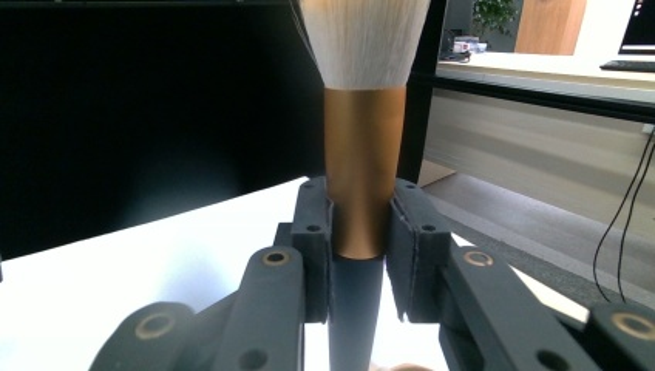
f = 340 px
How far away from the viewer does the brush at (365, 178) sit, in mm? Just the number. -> 89
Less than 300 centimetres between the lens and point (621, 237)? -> Yes
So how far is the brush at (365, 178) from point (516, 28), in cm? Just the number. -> 412.4
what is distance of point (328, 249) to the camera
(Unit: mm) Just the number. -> 78
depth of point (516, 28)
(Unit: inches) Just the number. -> 132.7
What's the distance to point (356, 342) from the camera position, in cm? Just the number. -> 12.7
